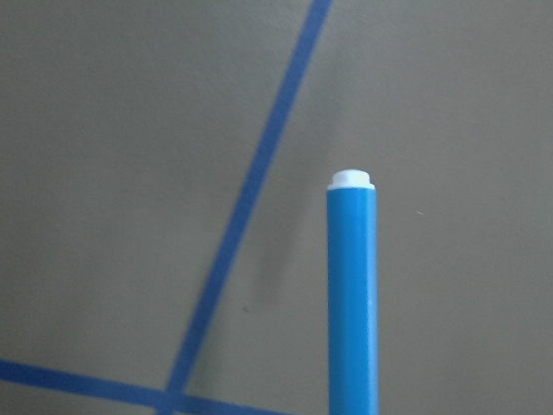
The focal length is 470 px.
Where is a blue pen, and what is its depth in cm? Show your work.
Pixel: (350, 192)
Edges: (329, 317), (375, 317)
Apparent size = 375 - 329 = 46 px
Physical size: about 1.3 cm
Depth = focal length * physical size / apparent size = 470 * 1.3 / 46 = 13.3 cm
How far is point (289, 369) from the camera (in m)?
0.262
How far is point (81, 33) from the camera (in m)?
0.218
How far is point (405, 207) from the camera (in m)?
0.276
